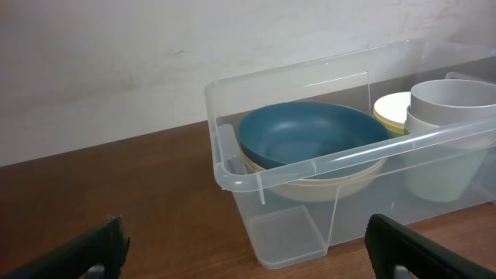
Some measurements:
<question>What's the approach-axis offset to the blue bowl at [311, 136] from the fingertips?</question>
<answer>31.1 centimetres or so.</answer>
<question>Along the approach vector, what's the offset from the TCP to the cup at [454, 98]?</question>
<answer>Something like 19.8 centimetres.</answer>
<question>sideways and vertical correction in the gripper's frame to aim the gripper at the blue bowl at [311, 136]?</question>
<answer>You'd move 10.4 centimetres to the right and 10.7 centimetres down.</answer>
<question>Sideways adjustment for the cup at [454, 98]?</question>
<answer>My estimate is 22.8 centimetres to the right.</answer>
